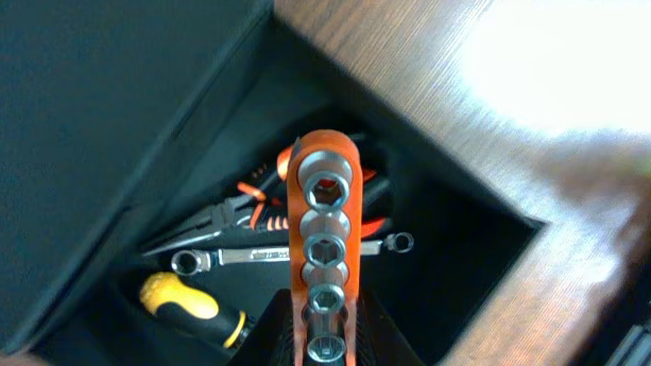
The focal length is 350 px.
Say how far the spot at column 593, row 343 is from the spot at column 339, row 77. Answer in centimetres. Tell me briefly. About 32.0 cm, straight-line.
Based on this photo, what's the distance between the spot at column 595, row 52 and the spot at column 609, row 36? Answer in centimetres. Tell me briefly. Estimated: 1.6 cm.
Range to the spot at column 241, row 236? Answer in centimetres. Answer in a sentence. It's about 23.9 cm away.
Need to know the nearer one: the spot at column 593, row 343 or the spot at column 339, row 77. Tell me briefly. The spot at column 339, row 77, it seems.
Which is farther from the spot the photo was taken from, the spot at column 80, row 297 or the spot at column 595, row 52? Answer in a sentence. The spot at column 595, row 52, it's more distant.
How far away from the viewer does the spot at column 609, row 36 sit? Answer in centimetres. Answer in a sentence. The depth is 26.4 cm.
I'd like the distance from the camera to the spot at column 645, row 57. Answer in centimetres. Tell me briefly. About 27.0 cm from the camera.
